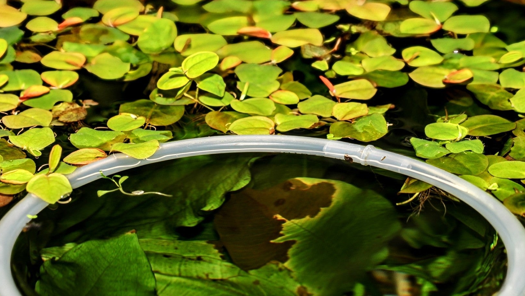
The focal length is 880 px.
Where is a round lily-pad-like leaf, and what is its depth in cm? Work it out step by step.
Position in the image: (154, 112)
Endpoints: (120, 106), (181, 116)
Apparent size = sqrt((181 - 120)**2 + (116 - 106)**2) = 62 px
Actual size ~ 1.6 cm
Distance = focal length * actual size / apparent size = 880 * 1.6 / 62 = 22.7 cm
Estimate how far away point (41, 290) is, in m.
0.180
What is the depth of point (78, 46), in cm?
26.0
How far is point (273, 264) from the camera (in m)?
0.188
